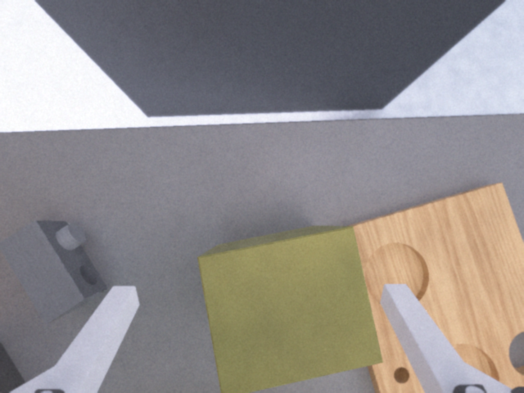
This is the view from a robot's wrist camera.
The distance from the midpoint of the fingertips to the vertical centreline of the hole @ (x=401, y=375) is 131 millimetres.
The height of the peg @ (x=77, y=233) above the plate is 9 millimetres.
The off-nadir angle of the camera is 6°.
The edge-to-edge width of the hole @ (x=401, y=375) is 11 millimetres.
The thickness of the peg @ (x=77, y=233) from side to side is 16 millimetres.
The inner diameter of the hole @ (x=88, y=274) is 16 millimetres.
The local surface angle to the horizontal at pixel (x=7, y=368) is 90°.
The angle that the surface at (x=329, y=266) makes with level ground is 0°.
